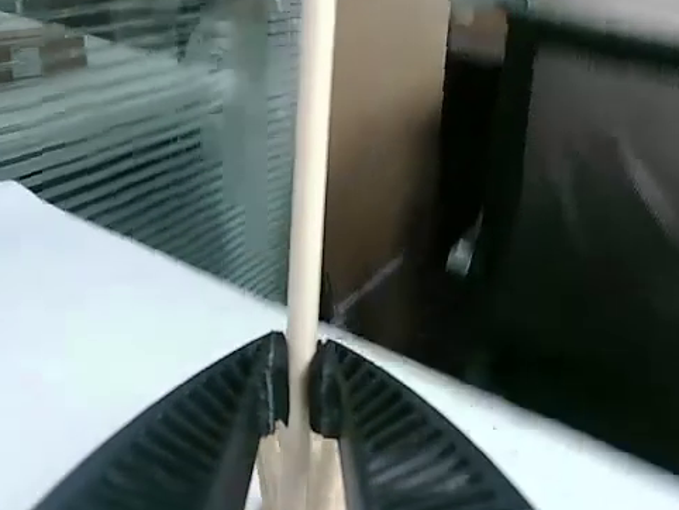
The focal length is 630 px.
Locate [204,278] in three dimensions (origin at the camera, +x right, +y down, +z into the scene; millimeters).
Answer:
(-112, 19, 527)

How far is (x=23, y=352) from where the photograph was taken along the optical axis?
43.6 centimetres

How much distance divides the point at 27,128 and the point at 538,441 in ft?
2.116

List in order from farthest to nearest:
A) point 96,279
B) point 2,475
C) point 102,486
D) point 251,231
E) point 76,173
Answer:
point 251,231 → point 76,173 → point 96,279 → point 2,475 → point 102,486

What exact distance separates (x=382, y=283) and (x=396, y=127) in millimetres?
347

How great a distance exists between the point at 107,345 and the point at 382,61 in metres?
0.876

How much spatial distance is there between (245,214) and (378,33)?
1.318 feet

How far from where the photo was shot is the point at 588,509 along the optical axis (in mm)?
358

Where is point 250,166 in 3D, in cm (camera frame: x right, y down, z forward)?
(-15.5, -15.2, 109.3)

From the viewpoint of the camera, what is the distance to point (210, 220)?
41.26 inches

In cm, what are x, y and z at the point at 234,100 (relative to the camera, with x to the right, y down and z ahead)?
(-16.9, -24.8, 101.6)

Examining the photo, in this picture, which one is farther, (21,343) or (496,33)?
(496,33)

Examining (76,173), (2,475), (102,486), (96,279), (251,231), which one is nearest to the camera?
(102,486)

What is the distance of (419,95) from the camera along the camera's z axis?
1.325 m

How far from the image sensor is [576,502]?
0.362 meters

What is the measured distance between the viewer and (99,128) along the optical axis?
81.6 cm

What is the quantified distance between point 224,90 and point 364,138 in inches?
12.41

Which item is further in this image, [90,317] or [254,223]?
[254,223]

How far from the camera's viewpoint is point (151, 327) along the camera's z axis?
469 mm

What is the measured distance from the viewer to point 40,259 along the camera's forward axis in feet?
1.736

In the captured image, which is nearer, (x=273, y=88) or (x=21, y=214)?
(x=21, y=214)

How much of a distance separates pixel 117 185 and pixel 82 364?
485 millimetres

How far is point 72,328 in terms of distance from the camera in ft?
1.510
